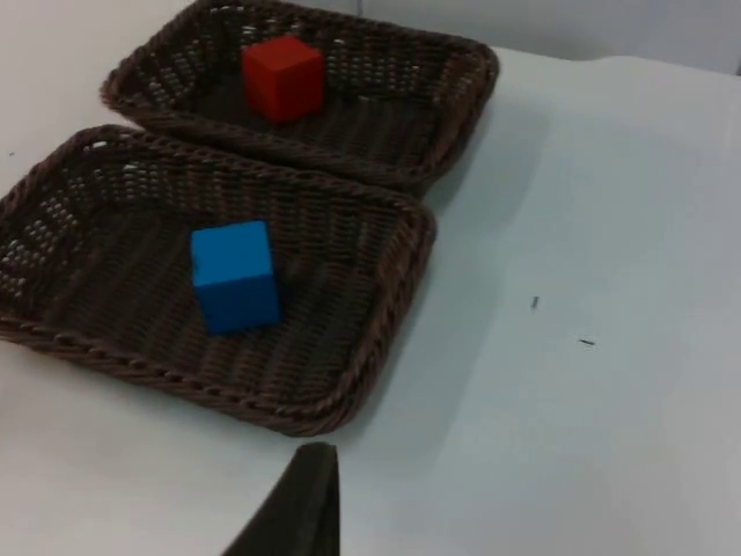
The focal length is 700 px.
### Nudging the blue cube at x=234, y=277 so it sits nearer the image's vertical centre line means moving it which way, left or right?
Right.

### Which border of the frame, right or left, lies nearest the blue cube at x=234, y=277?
Left.

